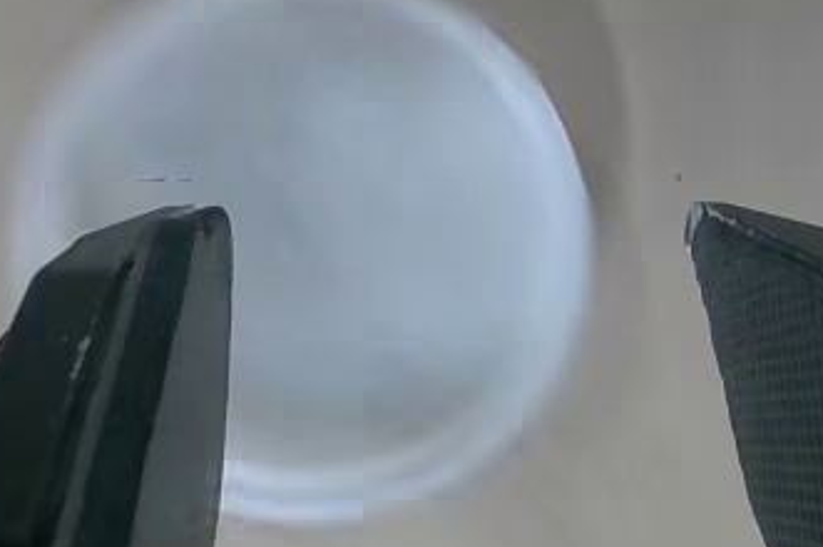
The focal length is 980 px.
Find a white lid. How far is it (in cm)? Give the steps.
Position in the image: (389, 160)
Endpoints: (118, 22), (517, 431)
Size in pixels = √((517 - 118)² + (431 - 22)²) = 571 px
True size ≈ 7.3 cm
Depth = focal length · true size / size in pixels = 980 · 7.3 / 571 = 12.5 cm
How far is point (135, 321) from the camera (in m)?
0.07
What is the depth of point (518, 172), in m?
0.13
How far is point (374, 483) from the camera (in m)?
0.12
